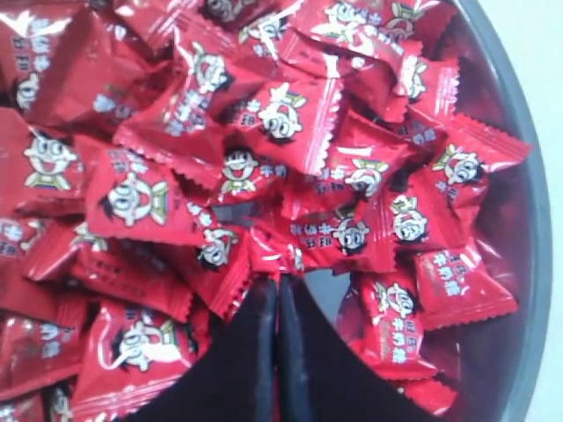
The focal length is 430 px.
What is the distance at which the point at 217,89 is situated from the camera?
11.5cm

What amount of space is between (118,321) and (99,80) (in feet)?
0.21

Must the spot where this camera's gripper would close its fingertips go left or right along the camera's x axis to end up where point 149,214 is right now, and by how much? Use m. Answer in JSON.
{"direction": "left", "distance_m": 0.031}

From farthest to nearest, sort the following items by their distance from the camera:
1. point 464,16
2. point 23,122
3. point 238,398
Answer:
1. point 464,16
2. point 23,122
3. point 238,398

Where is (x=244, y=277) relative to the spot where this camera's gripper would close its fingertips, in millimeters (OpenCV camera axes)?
(-10, -5, 15)

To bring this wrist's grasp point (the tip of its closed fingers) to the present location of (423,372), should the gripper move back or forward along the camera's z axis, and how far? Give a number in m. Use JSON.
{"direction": "forward", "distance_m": 0.025}

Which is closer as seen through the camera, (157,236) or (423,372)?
(157,236)

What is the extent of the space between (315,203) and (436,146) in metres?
0.05

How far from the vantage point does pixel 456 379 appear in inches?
5.85

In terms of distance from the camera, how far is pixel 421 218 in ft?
0.48

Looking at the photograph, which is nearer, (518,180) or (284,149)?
(284,149)

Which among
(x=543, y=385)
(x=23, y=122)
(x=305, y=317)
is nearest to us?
(x=305, y=317)

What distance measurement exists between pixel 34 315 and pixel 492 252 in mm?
144

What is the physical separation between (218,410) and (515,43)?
20.6 centimetres

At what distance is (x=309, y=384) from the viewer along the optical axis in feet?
0.22

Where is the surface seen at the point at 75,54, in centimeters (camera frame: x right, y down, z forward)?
(-5.2, -3.5, 11.0)

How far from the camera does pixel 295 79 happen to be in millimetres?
132

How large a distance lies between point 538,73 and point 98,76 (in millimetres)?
191

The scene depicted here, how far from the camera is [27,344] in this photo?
108 mm

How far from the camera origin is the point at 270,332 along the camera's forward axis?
3.42 inches

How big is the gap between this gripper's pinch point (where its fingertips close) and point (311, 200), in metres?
0.03

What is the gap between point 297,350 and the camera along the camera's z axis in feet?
0.26

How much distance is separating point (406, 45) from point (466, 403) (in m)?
0.12

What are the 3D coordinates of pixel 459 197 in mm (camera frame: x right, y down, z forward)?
(60, 2, 145)

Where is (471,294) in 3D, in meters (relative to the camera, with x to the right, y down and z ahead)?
(0.064, 0.034, 0.145)

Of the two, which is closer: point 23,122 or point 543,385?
point 23,122

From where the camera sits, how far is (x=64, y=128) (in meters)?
0.12
